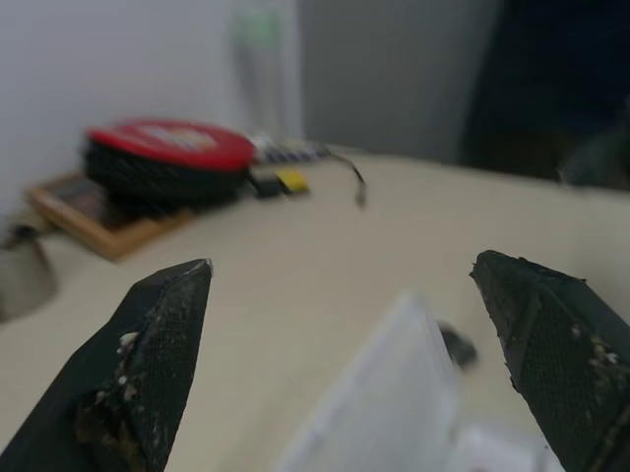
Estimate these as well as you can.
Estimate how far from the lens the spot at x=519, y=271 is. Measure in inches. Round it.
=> 3 inches
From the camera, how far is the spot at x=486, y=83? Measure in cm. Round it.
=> 79 centimetres
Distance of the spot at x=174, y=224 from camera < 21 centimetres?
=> no
